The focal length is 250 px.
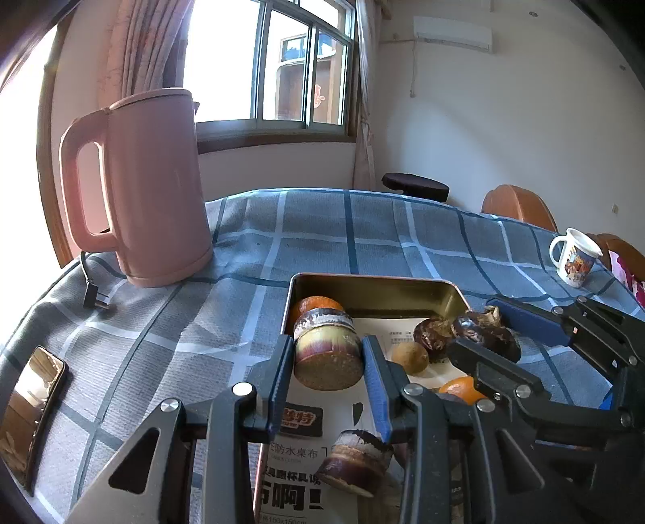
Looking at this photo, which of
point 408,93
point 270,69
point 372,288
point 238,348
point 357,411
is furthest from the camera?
point 408,93

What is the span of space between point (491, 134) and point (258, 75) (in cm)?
208.9

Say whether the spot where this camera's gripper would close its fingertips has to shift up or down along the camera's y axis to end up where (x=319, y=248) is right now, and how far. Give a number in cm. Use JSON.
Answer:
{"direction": "up", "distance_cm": 7.5}

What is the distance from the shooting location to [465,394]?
0.426 feet

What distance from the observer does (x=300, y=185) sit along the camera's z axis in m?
1.679

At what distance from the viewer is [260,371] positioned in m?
0.091

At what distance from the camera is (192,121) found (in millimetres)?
220

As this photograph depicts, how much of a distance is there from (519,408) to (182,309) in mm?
270

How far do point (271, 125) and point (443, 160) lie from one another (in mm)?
1722

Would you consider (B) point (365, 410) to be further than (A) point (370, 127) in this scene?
No

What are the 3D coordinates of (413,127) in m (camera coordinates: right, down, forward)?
(0.904, -1.528, 2.060)

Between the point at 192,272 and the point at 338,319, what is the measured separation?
0.756ft

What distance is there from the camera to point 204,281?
0.264 meters

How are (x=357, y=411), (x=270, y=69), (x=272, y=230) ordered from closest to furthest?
(x=357, y=411) < (x=272, y=230) < (x=270, y=69)

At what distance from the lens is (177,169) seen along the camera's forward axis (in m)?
0.223

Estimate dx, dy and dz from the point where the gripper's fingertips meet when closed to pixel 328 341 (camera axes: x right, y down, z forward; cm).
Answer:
(0.2, -0.7, -2.4)

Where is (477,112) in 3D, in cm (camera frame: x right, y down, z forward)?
(146.1, -158.4, 164.0)

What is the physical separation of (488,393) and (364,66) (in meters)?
2.526

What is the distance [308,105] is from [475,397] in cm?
193.1

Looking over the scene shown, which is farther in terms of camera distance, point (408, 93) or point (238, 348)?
point (408, 93)

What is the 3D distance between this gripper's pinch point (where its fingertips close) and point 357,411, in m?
0.063

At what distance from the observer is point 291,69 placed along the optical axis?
1.253 meters

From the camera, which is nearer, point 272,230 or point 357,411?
point 357,411

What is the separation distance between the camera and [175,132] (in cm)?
20.0

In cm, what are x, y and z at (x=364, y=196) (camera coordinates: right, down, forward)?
(6.6, -13.5, 39.3)

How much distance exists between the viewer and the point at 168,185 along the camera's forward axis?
221 millimetres

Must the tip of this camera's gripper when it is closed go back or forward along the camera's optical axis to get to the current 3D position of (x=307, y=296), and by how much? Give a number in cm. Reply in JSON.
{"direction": "forward", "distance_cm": 8.5}
